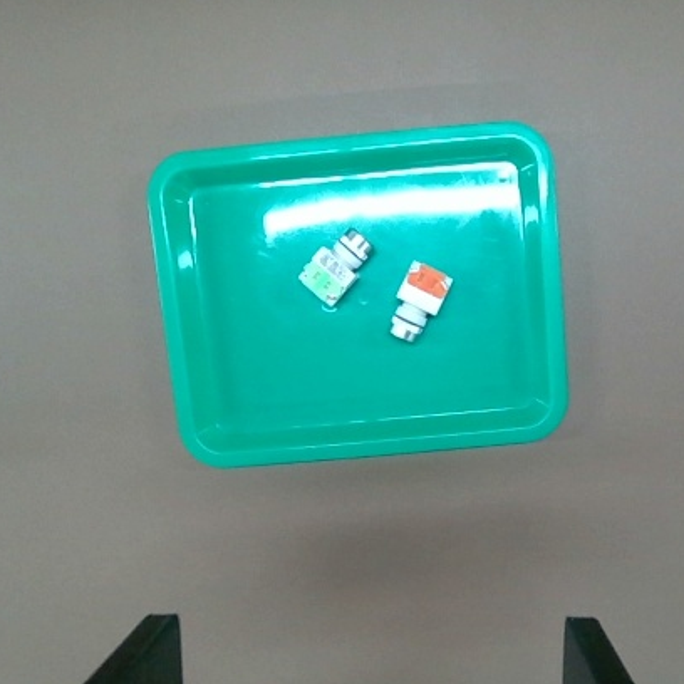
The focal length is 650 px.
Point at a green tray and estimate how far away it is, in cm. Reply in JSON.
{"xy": [285, 378], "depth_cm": 57.5}
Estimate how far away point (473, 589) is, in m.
0.60
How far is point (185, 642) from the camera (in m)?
0.61
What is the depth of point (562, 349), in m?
0.55
